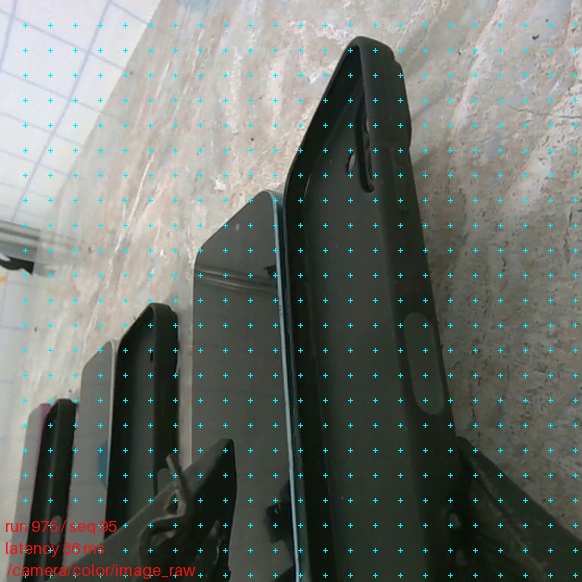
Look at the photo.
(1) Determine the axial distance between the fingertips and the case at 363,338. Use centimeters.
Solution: 3.8 cm
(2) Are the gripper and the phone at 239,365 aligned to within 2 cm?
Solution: no
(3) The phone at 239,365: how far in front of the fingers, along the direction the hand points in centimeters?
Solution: 7.9 cm
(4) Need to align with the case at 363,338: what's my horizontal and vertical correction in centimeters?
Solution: right: 0.6 cm; up: 0.6 cm
